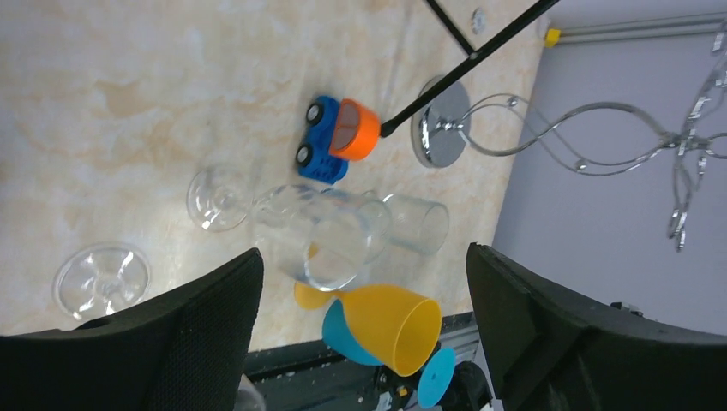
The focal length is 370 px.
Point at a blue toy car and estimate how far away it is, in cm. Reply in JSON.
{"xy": [321, 167], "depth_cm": 42.9}
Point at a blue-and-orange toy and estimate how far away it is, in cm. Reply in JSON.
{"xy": [344, 124], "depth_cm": 39.8}
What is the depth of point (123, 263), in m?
0.318
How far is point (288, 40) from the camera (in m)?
0.386
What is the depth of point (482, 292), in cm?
12.9
